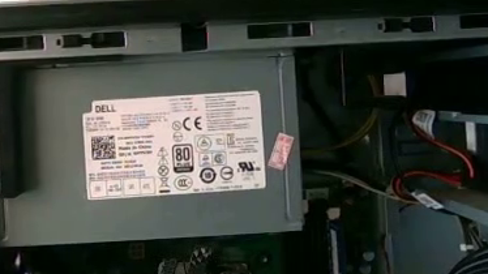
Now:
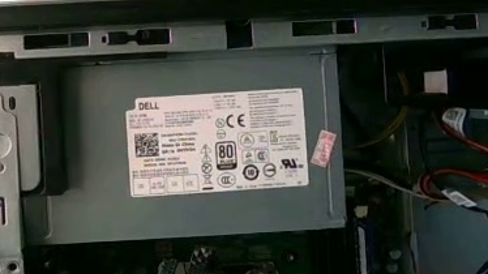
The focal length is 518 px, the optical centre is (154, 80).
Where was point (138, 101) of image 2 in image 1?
[95, 103]
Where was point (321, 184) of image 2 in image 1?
[278, 187]
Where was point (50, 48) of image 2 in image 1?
[5, 51]
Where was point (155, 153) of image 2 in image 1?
[112, 156]
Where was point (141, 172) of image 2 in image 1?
[98, 175]
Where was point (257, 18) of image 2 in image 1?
[213, 21]
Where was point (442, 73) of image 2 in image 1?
[401, 76]
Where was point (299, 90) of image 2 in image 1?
[256, 93]
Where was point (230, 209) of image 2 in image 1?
[187, 212]
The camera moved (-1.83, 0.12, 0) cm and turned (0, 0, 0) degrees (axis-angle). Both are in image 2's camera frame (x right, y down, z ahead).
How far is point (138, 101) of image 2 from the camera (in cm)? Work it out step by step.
In image 1: (95, 103)
Lens distortion: small
With the camera's turn undone = (95, 103) rotated by (0, 0, 0) degrees = (95, 103)
Shift in x = 95 - 138 = -43 px
Pixels from centre = 95 - 154 = -59 px
Depth = (focal length * move right - pixels from centre * move ahead) / shift = (518 * (-1.83) - (-59) * 0) / (-43) = (-947.94 - 0) / (-43) = -947.94 / (-43) = 22.0 cm
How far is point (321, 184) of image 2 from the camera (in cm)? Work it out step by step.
In image 1: (278, 187)
Lens distortion: small
With the camera's turn undone = (278, 187) rotated by (0, 0, 0) degrees = (278, 187)
Shift in x = 278 - 321 = -43 px
Pixels from centre = 278 - 154 = 124 px
Depth = (focal length * move right - pixels from centre * move ahead) / shift = (518 * (-1.83) - 124 * 0) / (-43) = (-947.94 - 0) / (-43) = -947.94 / (-43) = 22.0 cm
